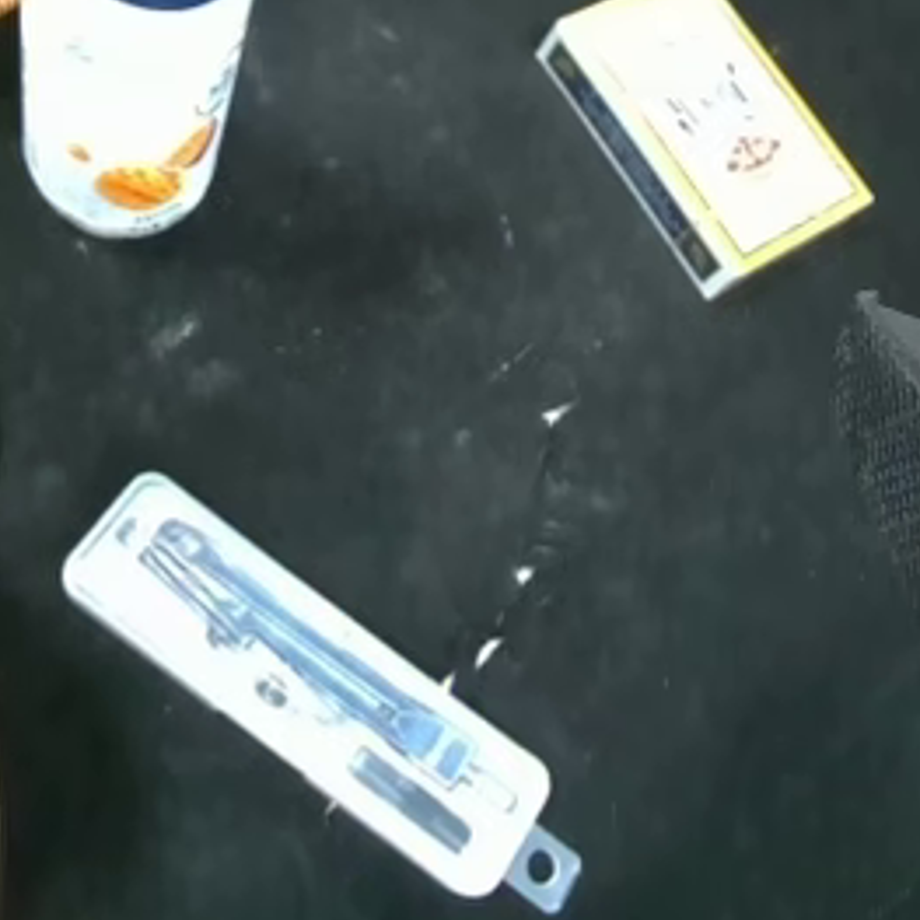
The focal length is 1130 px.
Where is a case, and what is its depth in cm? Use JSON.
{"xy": [316, 687], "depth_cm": 26.7}
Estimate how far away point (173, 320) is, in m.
0.303
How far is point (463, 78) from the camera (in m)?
0.352
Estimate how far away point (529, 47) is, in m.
0.362
